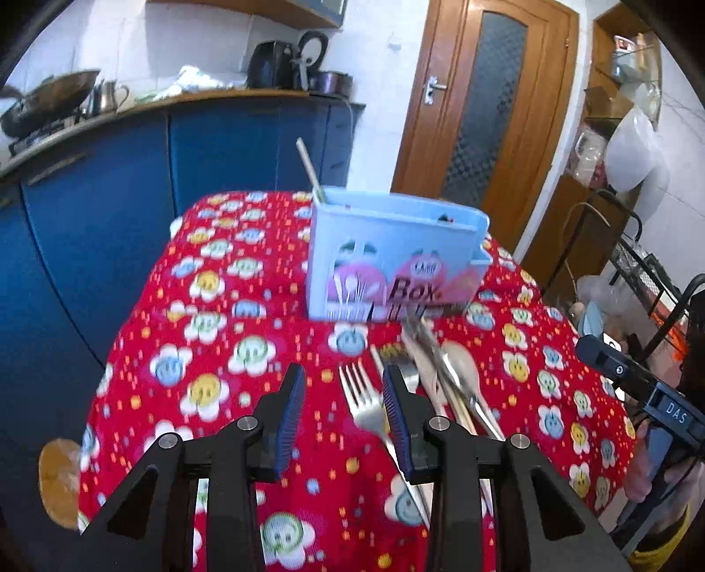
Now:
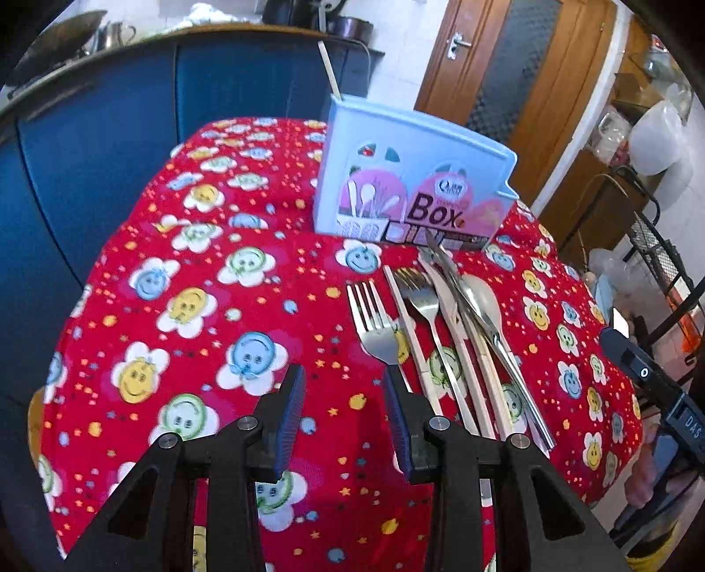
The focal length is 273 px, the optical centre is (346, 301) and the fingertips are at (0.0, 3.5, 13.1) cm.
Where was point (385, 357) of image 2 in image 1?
[374, 428]
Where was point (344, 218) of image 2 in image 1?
[333, 307]
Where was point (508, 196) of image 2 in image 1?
[482, 262]
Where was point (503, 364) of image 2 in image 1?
[480, 422]
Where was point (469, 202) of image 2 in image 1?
[444, 277]
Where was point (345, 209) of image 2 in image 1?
[333, 299]
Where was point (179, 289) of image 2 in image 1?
[194, 376]
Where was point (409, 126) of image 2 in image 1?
[383, 222]
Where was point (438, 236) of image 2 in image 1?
[418, 310]
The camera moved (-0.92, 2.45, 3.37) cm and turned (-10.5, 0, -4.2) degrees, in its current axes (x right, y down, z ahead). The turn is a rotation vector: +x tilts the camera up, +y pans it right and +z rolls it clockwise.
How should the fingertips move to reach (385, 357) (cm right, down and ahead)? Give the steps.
Match in image 1: (374, 428)
Lens distortion: too large to triangulate
Depth ≈ 16.3 cm
Right of the camera = (x - centre x) * depth / focal length = (385 - 346) * 16.3 / 273 = 2.3 cm
Down from the camera = (y - centre y) * depth / focal length = (357 - 301) * 16.3 / 273 = 3.3 cm
From the fingertips = (right, down, depth) - fingertips = (2.3, 3.3, 16.3) - (0.0, 3.5, 13.1) = (2.3, -0.2, 3.2) cm
If I closed now, would that point be between the fingertips? no
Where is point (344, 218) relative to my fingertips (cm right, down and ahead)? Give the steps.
Match in image 1: (333, 307)
Lens distortion: too large to triangulate
Depth ≈ 21.2 cm
Right of the camera ≈ -0.1 cm
Down from the camera ≈ -6.7 cm
From the fingertips = (right, down, depth) - fingertips = (-0.1, -6.7, 21.2) - (0.0, 3.5, 13.1) = (-0.1, -10.2, 8.1) cm
If I closed now, would that point be between the fingertips? no
